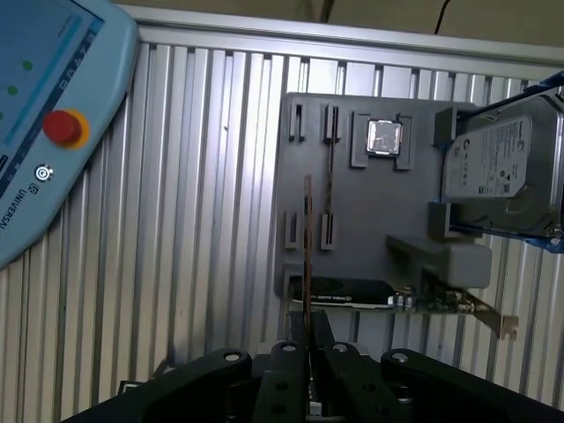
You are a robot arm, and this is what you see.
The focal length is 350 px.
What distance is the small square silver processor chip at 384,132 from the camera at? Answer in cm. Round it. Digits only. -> 35
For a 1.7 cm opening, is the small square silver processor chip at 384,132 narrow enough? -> No
